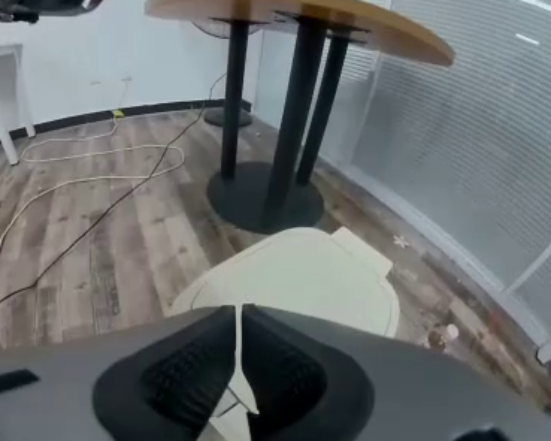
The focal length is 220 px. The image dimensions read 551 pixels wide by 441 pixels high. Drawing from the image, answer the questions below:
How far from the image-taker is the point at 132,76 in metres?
1.286

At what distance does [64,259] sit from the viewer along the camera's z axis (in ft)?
1.874

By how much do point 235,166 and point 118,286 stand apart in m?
0.743

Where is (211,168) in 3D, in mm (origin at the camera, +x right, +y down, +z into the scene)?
(-334, -274, 1130)

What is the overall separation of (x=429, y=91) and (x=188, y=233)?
1.194 m

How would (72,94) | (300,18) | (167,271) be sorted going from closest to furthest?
(300,18), (167,271), (72,94)

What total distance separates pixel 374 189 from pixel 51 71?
228.1 centimetres

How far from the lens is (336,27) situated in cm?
40.5

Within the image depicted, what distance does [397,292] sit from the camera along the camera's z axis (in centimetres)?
82.0

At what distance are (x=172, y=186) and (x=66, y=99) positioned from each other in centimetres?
126.4

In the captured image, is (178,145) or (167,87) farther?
(167,87)

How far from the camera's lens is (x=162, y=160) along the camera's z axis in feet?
3.589

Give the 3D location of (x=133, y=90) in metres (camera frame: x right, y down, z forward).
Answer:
(-1.072, -1.001, 1.357)

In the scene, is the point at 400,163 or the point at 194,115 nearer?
the point at 400,163

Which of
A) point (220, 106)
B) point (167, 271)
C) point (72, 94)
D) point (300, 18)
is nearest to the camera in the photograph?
point (300, 18)

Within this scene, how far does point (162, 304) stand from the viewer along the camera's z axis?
1.920ft

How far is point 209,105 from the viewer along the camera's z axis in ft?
5.879

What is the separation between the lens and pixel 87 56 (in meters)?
1.000

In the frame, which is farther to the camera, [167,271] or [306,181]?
[306,181]

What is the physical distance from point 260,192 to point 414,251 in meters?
0.764

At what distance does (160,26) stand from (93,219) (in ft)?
4.876

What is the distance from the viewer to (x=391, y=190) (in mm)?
1177

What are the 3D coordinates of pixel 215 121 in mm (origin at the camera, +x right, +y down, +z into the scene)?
(-436, -742, 1557)
